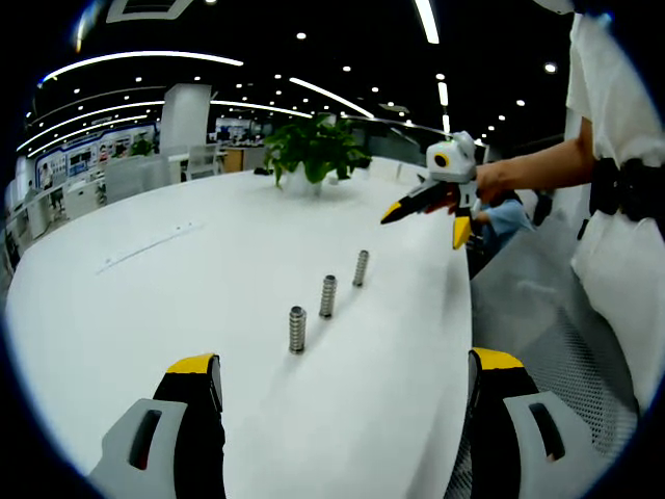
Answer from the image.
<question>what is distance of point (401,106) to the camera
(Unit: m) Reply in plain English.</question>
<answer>Roughly 4.94 m from the viewpoint.</answer>
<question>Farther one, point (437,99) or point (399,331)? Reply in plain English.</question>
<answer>Point (437,99) sits farther back.</answer>
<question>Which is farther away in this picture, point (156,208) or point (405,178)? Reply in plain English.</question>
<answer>I'd go with point (405,178).</answer>
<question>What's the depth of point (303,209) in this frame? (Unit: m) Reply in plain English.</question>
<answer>0.64 m or so.</answer>
